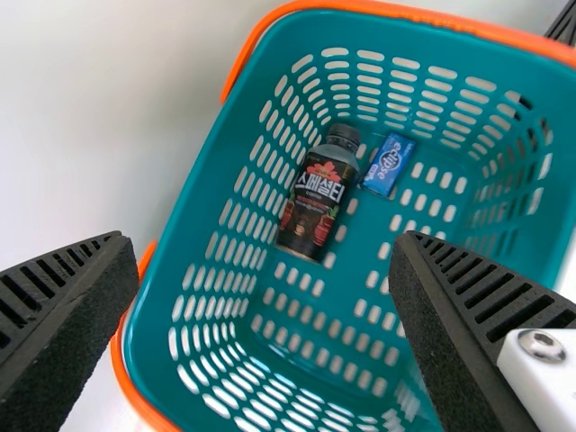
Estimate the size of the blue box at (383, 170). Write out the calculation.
Physical size ≈ 7.7 cm
Opposite edges: (373, 190), (403, 137)
Size in the image = √((403 - 373)² + (190 - 137)²) = 61 px
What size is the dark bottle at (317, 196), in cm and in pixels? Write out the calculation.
Physical size ≈ 16.5 cm
Opposite edges: (294, 254), (347, 125)
Size in the image = √((347 - 294)² + (254 - 125)²) = 139 px
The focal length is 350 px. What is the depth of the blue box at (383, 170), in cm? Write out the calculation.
Depth = focal length × physical size / size in the image = 350 × 7.7 / 61 = 44.2 cm
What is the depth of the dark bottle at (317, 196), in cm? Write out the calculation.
Depth = focal length × physical size / size in the image = 350 × 16.5 / 139 = 41.5 cm
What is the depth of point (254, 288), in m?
0.438
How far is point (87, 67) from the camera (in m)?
0.341
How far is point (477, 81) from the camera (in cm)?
30.4
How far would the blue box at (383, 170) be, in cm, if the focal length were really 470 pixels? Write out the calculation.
Depth = focal length × physical size / size in the image = 470 × 7.7 / 61 = 59.3 cm
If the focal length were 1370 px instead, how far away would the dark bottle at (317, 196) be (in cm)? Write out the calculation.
Depth = focal length × physical size / size in the image = 1370 × 16.5 / 139 = 162.6 cm
